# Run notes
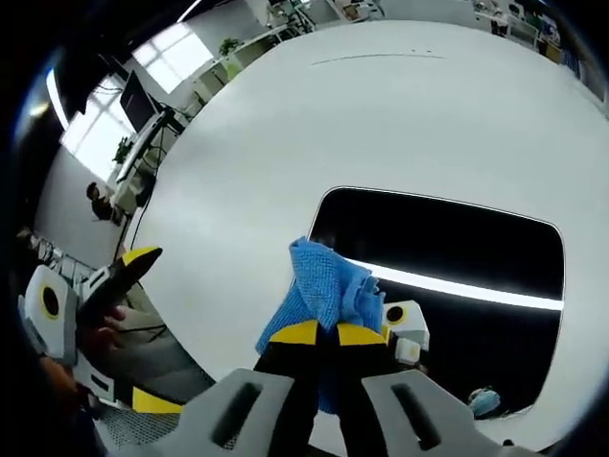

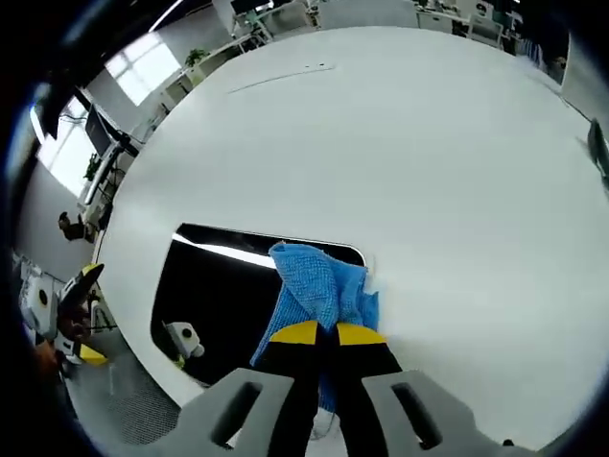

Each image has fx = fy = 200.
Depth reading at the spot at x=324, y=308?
Approximately 10.2 cm
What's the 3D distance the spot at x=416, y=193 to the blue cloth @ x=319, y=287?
Approximately 11.5 cm
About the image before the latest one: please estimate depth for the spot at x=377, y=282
Approximately 13.0 cm
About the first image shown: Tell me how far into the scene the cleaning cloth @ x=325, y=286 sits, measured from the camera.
Approximately 10.7 cm
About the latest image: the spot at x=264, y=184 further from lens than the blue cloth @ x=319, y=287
Yes
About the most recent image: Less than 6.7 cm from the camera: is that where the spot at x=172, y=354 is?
No
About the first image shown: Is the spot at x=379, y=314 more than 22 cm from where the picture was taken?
No
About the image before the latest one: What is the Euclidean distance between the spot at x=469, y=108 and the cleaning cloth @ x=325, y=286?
Approximately 27.0 cm
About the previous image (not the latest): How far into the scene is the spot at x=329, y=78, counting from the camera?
Approximately 29.4 cm
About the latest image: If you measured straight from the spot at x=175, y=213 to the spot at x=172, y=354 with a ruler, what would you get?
Approximately 18.8 cm
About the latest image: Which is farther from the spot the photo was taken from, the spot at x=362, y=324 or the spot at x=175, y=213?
The spot at x=175, y=213
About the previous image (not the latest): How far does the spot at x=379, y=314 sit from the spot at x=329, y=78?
Approximately 37.7 cm
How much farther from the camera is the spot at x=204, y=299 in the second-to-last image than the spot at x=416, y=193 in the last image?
4.5 cm
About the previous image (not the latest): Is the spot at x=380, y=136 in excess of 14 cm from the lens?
Yes
